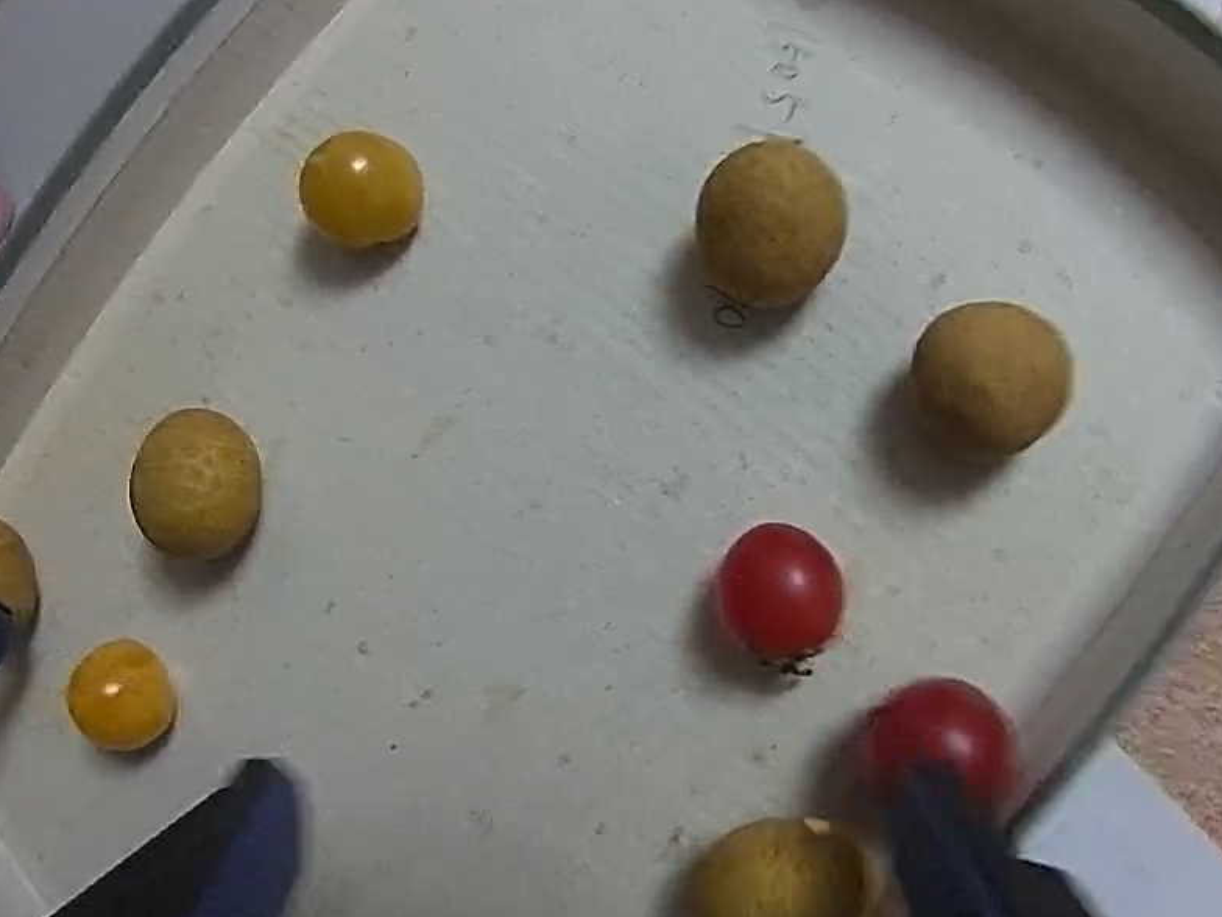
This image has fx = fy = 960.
The tan round fruit at (769, 211), compared to the pale brown-green round fruit at (993, 373), appears on the left side in the image.
Since the pale brown-green round fruit at (993, 373) won't move, the red tomato at (776, 584) must go to the right in the image to meet it.
The vertical direction in the picture that takes the tan round fruit at (769, 211) to the pale brown-green round fruit at (993, 373) is down.
For the pale brown-green round fruit at (993, 373) versus the red tomato at (776, 584) in the camera frame, the vertical direction is up.
